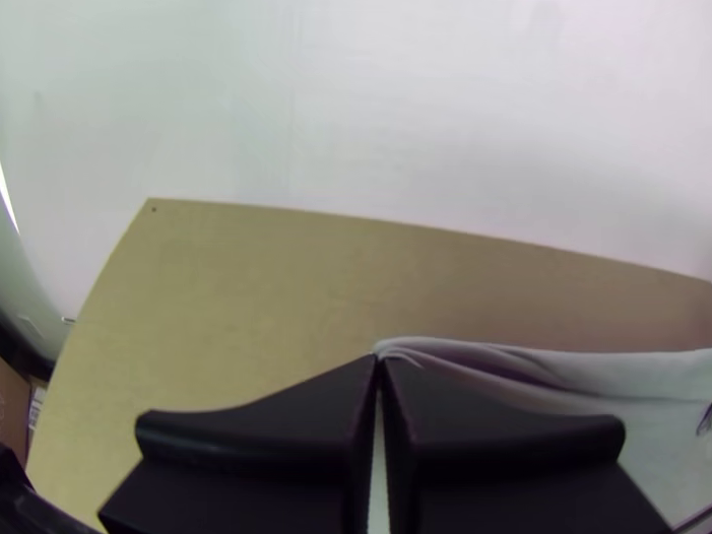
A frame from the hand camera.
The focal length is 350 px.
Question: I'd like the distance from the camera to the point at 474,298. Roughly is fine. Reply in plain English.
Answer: The camera's distance to the point at 474,298 comes out to 39cm.

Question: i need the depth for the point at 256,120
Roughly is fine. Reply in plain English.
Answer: The z-distance from the camera to the point at 256,120 is 38cm.

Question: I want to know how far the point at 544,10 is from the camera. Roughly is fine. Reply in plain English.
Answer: The range from the camera to the point at 544,10 is 27cm.

